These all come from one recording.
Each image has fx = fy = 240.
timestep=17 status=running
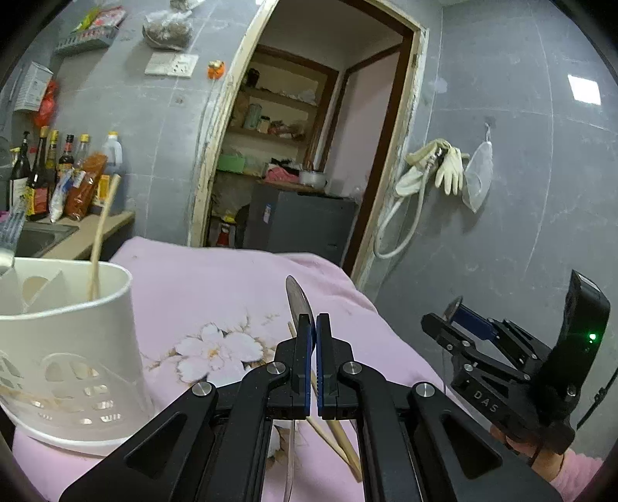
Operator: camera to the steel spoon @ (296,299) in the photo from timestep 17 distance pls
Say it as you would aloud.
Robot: One hundred forty-one millimetres
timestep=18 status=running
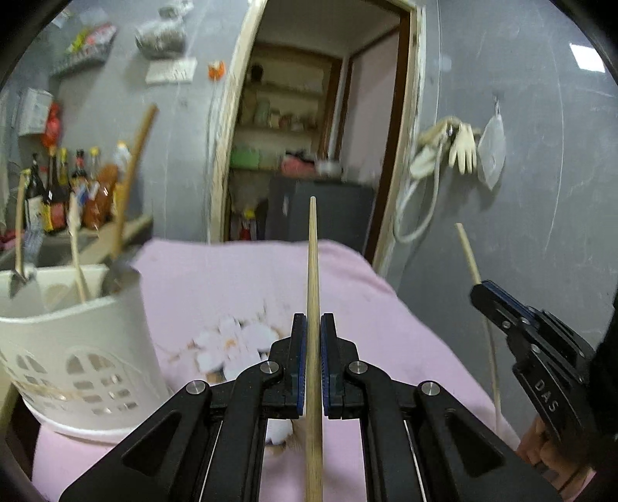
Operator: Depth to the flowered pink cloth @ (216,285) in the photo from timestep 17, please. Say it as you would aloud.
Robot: Three hundred fifty-eight millimetres
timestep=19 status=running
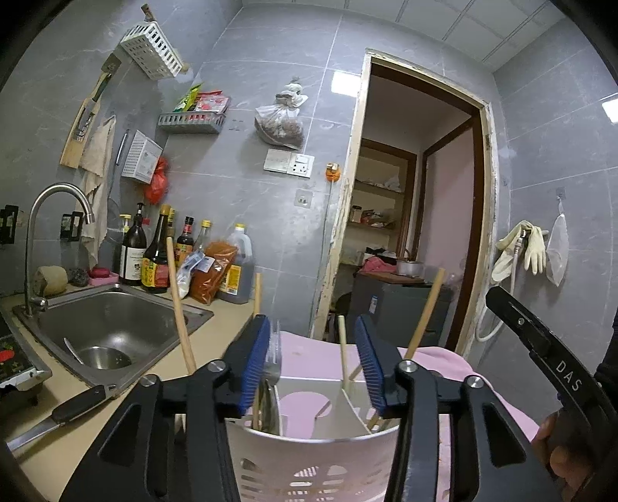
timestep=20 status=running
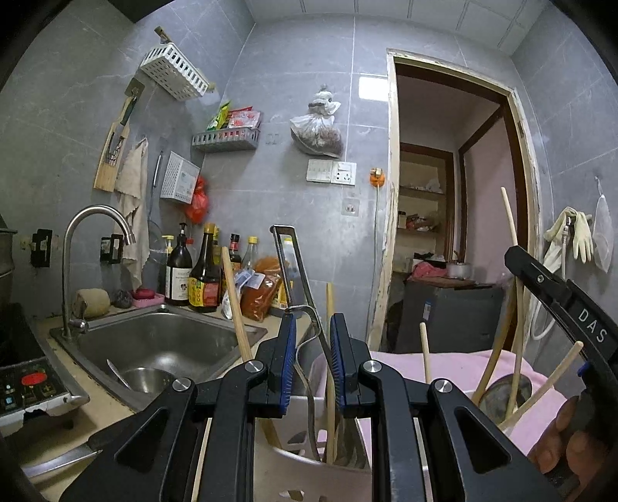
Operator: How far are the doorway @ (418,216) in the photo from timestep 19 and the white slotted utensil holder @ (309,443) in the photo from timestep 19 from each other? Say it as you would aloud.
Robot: Two thousand one hundred sixty-eight millimetres
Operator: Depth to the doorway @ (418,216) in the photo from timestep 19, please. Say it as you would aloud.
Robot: One thousand nine hundred seventy-one millimetres
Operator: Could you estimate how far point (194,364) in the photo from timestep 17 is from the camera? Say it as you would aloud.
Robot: Two hundred three millimetres
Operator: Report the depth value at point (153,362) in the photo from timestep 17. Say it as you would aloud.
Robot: One hundred eighty-four millimetres
